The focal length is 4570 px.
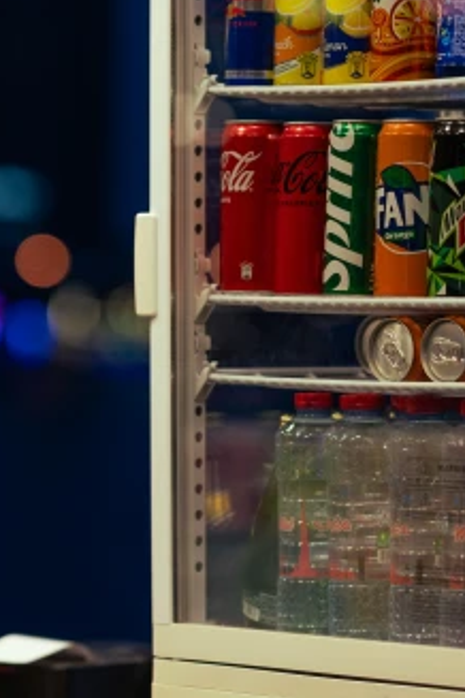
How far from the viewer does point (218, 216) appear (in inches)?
218

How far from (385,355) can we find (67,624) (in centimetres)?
274

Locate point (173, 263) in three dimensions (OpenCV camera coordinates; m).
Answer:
(-0.07, -0.10, 5.52)

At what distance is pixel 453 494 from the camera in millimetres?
5111

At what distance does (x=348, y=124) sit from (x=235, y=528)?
525 millimetres

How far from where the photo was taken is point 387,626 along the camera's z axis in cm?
523

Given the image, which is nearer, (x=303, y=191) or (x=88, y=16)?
(x=303, y=191)

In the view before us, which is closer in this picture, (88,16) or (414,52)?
(414,52)

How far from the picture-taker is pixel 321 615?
534 centimetres

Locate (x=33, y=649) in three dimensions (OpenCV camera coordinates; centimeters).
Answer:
(-28, 42, 635)

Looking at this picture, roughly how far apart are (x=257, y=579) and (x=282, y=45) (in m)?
0.64

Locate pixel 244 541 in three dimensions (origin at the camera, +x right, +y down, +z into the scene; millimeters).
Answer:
(14, 232, 5511)

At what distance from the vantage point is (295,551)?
5.37 meters

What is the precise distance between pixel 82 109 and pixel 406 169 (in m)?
2.76

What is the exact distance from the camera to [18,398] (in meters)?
8.14

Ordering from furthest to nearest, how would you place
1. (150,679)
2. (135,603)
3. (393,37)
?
1. (135,603)
2. (150,679)
3. (393,37)

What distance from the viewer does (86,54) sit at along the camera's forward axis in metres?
7.95

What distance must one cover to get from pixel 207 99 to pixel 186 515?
1.65 feet

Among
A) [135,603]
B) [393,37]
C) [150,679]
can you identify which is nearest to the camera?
[393,37]

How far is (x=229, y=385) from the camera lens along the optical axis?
5537 mm

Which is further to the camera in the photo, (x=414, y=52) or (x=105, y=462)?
(x=105, y=462)

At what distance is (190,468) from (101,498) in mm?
2366

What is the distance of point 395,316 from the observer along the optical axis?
5322 mm
